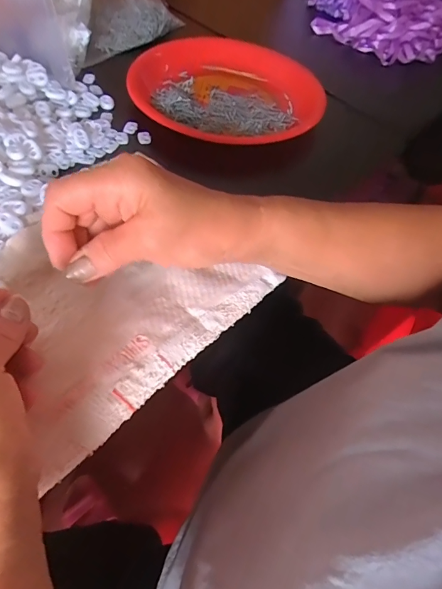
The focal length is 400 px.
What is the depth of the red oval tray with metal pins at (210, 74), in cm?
47.3
